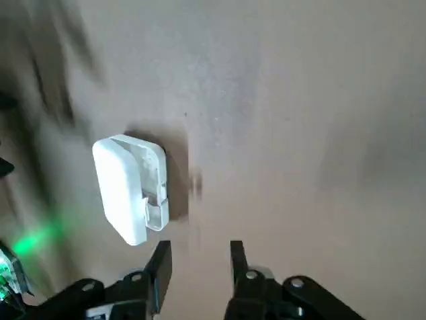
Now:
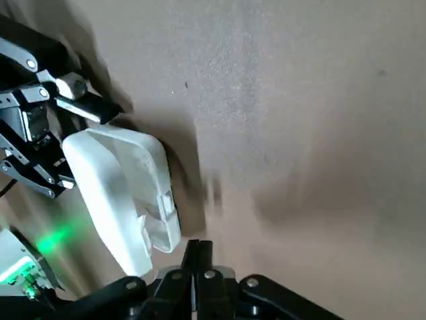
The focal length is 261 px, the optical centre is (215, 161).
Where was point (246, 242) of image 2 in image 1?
[217, 220]
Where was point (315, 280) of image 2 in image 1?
[260, 243]
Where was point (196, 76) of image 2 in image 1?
[192, 109]
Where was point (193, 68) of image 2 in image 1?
[190, 105]
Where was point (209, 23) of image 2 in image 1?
[203, 81]
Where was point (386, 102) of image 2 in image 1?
[291, 132]
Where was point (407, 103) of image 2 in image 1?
[300, 134]
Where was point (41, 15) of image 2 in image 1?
[83, 57]
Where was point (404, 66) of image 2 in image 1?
[298, 116]
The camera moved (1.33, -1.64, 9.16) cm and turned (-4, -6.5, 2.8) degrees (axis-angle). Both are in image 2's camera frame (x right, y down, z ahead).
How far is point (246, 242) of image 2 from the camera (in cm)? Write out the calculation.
In image 1: (217, 220)
Lens distortion: small
Corrected for the turn = (217, 220) rotated by (4, 6.5, -2.8) degrees = (249, 201)
Disparity in y = 201 - 242 = -41 px
Pixels from centre = 201 - 161 = 40 px
Depth = (focal length * move down - pixels from centre * move ahead) / disparity = (261 * (-1.64) - 40 * 9.16) / (-41) = (-428.04 - 366.4) / (-41) = -794.44 / (-41) = 19.4 cm
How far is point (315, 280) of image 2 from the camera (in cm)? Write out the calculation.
In image 1: (260, 243)
Lens distortion: small
Corrected for the turn = (260, 243) rotated by (4, 6.5, -2.8) degrees = (294, 222)
Disparity in y = 222 - 280 = -58 px
Pixels from centre = 222 - 161 = 61 px
Depth = (focal length * move down - pixels from centre * move ahead) / disparity = (261 * (-1.64) - 61 * 9.16) / (-58) = (-428.04 - 558.76) / (-58) = -986.8 / (-58) = 17.0 cm
